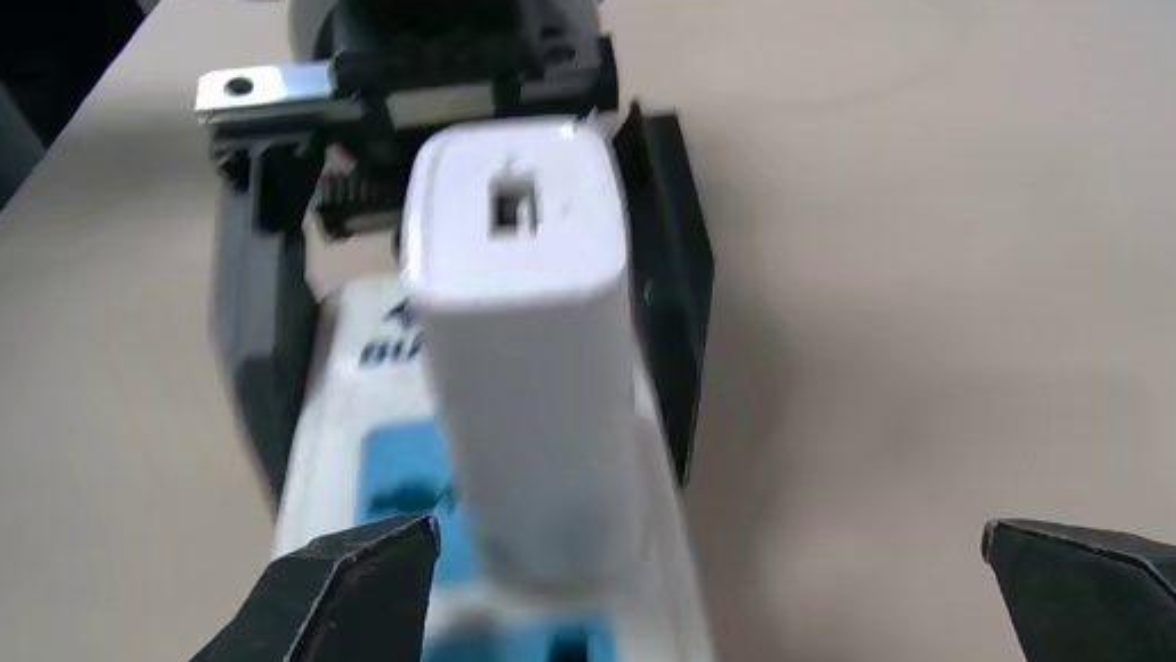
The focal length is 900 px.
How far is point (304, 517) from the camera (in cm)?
12.8
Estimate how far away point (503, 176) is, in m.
0.111
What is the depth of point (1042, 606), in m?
0.093
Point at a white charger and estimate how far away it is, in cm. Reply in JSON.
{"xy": [512, 245], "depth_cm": 10.2}
